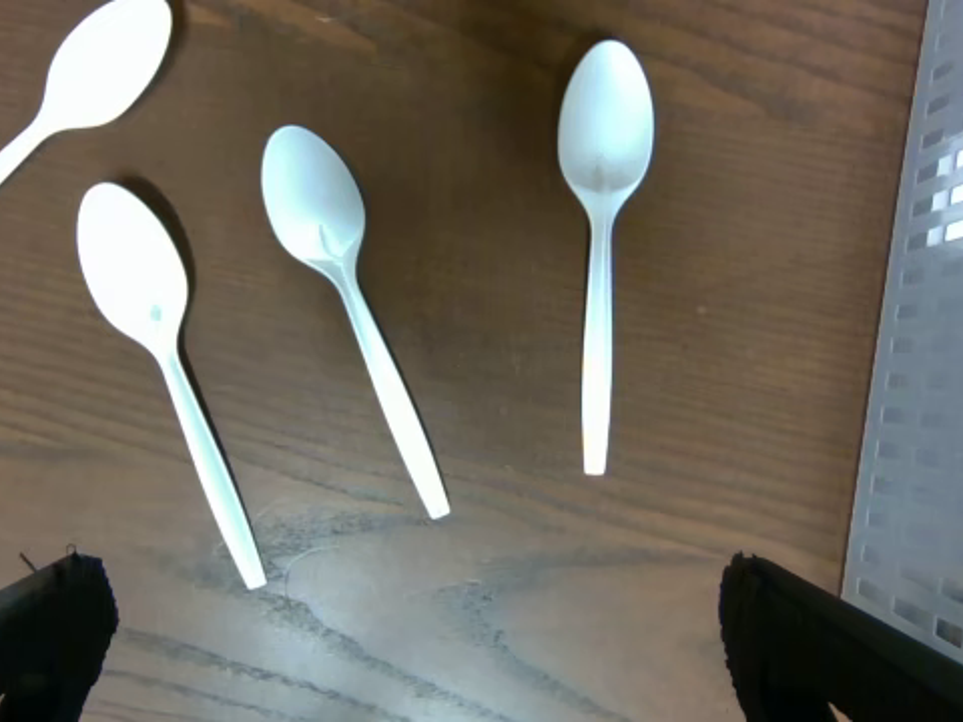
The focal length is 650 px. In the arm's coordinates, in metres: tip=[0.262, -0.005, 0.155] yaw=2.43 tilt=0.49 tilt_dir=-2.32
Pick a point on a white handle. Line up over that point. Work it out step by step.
White handle: at (205, 452)
Where the gripper would land: (399, 460)
Gap right in the picture ≈ -0.078 m
Gap up in the picture ≈ 0.003 m
Picture right, in the arm's axes = (cos(yaw), sin(yaw)) = (cos(2.43), sin(2.43)) = (-0.757, 0.653)
Picture up, in the arm's axes = (-sin(yaw), cos(yaw)) = (-0.653, -0.757)
Move = gap right × picture right + gap up × picture up = -0.078 × (-0.757, 0.653) + 0.003 × (-0.653, -0.757) = (0.057, -0.053) m
Target = tip + move = (0.262, -0.005) + (0.057, -0.053) = (0.319, -0.058) m
Distance to move = √(0.057² + (-0.053)²) = 0.078 m
Lined up before moving (within 0.02 m)? 0.078 ≥ 0.02, so no
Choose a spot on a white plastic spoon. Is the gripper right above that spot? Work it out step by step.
White plastic spoon: at (606, 117)
Where the gripper would land: (399, 460)
Gap right in the picture ≈ 0.080 m
Gap up in the picture ≈ 0.135 m
Picture right, in the arm's axes = (cos(yaw), sin(yaw)) = (cos(2.43), sin(2.43)) = (-0.757, 0.653)
Picture up, in the arm's axes = (-sin(yaw), cos(yaw)) = (-0.653, -0.757)
Move = gap right × picture right + gap up × picture up = 0.080 × (-0.757, 0.653) + 0.135 × (-0.653, -0.757) = (-0.149, -0.050) m
Target = tip + move = (0.262, -0.005) + (-0.149, -0.050) = (0.113, -0.055) m
Distance to move = √((-0.149)² + (-0.050)²) = 0.157 m
Lined up (within 0.02 m)? 0.157 ≥ 0.02, so no
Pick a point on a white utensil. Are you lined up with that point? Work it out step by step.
White utensil: at (111, 51)
Where the gripper would land: (399, 460)
Gap right in the picture ≈ -0.114 m
Gap up in the picture ≈ 0.161 m
Picture right, in the arm's axes = (cos(yaw), sin(yaw)) = (cos(2.43), sin(2.43)) = (-0.757, 0.653)
Picture up, in the arm's axes = (-sin(yaw), cos(yaw)) = (-0.653, -0.757)
Move = gap right × picture right + gap up × picture up = -0.114 × (-0.757, 0.653) + 0.161 × (-0.653, -0.757) = (-0.019, -0.196) m
Target = tip + move = (0.262, -0.005) + (-0.019, -0.196) = (0.243, -0.201) m
Distance to move = √((-0.019)² + (-0.196)²) = 0.197 m
Lined up (within 0.02 m)? 0.197 ≥ 0.02, so no
